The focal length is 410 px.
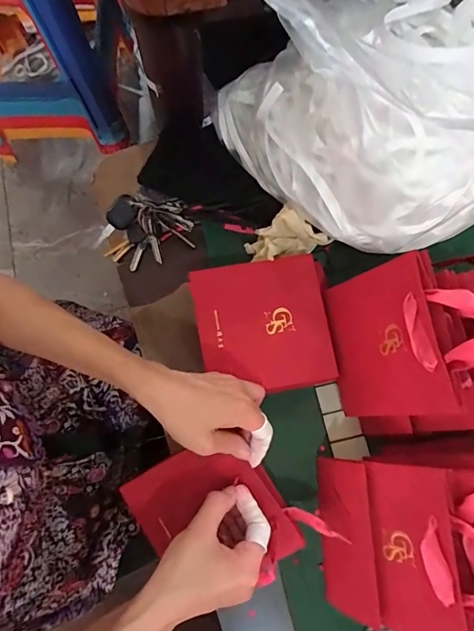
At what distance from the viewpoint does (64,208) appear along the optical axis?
106.0 cm

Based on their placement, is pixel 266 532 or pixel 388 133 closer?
pixel 388 133

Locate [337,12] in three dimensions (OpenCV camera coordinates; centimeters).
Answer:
(7.4, -22.5, 30.9)

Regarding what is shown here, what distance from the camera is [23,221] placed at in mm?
1046

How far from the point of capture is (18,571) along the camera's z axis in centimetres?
34.6

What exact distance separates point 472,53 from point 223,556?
434mm

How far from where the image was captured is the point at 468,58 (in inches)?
11.95

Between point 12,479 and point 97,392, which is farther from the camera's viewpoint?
point 97,392

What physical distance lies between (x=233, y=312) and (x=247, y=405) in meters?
0.119

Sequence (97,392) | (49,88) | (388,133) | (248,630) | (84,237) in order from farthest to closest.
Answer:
(84,237) > (49,88) > (97,392) > (248,630) > (388,133)

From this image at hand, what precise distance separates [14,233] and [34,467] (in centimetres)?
84.5

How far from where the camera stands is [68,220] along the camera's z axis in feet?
3.461

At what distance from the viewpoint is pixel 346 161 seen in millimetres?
348

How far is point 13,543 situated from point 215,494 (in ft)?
0.571

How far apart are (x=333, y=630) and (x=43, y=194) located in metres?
1.091

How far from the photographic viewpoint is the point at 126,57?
1105 millimetres

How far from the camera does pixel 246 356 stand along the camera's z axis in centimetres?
44.4

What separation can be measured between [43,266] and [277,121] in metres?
0.808

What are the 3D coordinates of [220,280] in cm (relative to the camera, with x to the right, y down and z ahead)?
(-1.9, -3.8, 44.9)

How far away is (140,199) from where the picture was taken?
1.585 feet

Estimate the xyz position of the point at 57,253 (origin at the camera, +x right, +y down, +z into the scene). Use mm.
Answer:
(-450, -154, 1002)

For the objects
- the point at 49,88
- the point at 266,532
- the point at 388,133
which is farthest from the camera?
the point at 49,88

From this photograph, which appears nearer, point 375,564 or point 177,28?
point 375,564
